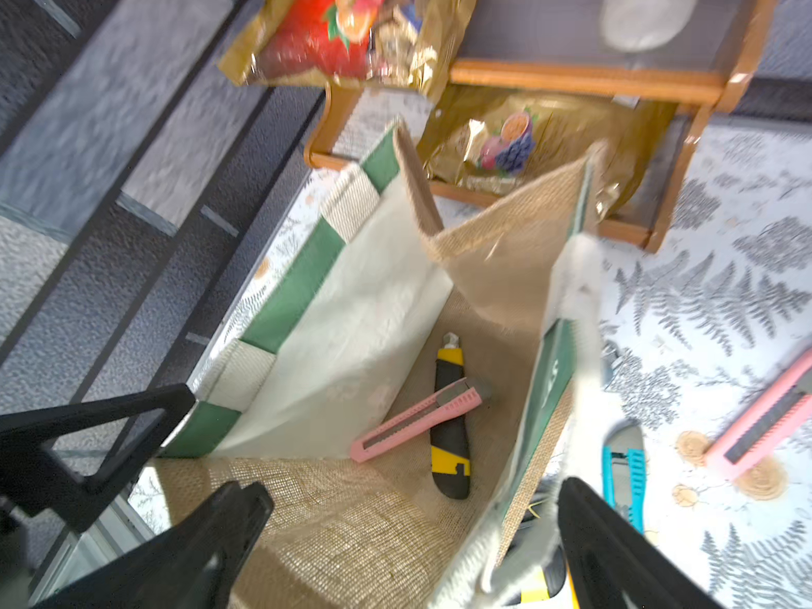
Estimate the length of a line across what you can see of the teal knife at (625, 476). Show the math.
Physical size ~ 3.8 cm
Edges: (602, 476), (646, 476)
Size in the image = 646 - 602 = 44 px
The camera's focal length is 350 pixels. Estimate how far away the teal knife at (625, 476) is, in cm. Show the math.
Depth = focal length * physical size / size in the image = 350 * 3.8 / 44 = 30.2 cm
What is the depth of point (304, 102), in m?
0.607
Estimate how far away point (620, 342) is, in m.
0.356
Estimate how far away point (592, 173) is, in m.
0.167
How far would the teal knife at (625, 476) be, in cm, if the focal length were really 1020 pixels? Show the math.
Depth = focal length * physical size / size in the image = 1020 * 3.8 / 44 = 88.1 cm
